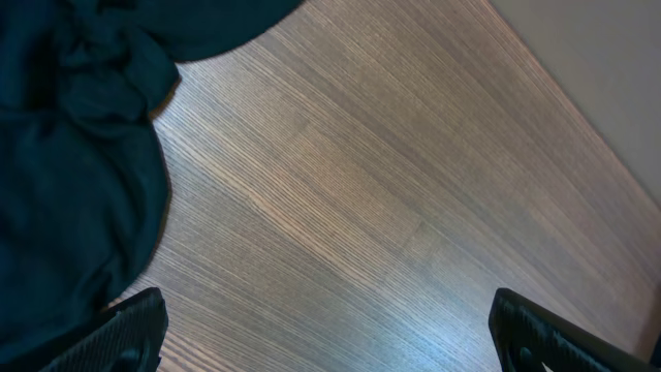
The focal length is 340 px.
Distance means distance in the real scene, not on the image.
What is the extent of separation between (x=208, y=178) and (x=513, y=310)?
263 millimetres

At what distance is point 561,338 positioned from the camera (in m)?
0.067

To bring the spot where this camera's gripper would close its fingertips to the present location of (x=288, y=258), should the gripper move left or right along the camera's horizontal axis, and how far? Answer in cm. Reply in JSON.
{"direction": "left", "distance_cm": 3.9}

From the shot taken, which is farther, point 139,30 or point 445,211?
point 445,211

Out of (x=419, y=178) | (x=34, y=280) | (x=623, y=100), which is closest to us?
(x=34, y=280)

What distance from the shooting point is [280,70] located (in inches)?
12.64

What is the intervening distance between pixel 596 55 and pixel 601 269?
295 mm

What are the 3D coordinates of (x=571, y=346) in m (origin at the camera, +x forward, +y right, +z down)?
(0.064, 0.047, 0.031)

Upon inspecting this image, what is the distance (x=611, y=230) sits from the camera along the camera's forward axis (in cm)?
48.7

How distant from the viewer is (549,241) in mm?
440

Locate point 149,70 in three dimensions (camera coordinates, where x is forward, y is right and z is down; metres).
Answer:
(0.266, -0.145, -0.093)

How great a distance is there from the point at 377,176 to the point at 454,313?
0.601 feet

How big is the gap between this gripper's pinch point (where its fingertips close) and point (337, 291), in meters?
0.246

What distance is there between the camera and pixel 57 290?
0.240m

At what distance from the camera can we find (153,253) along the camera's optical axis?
27.6 cm

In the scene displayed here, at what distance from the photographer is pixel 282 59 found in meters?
0.322

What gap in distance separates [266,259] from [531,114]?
384mm

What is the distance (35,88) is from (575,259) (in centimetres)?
60.7

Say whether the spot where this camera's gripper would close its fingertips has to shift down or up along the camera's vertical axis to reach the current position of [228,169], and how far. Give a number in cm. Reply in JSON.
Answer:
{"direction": "up", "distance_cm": 4.9}

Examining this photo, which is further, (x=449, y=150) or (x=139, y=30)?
(x=449, y=150)

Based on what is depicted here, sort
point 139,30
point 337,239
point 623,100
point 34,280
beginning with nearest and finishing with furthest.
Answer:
point 34,280 → point 139,30 → point 337,239 → point 623,100

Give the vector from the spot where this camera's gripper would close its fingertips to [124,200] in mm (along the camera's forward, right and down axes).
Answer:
(162, -158, -23)

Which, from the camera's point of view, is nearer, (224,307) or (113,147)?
(113,147)

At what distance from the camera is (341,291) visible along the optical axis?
333 millimetres

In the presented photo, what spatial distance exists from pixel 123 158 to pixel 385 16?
0.297 meters

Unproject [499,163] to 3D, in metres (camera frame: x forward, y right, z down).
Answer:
(0.414, 0.209, -0.029)

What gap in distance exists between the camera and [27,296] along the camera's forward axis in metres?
0.234
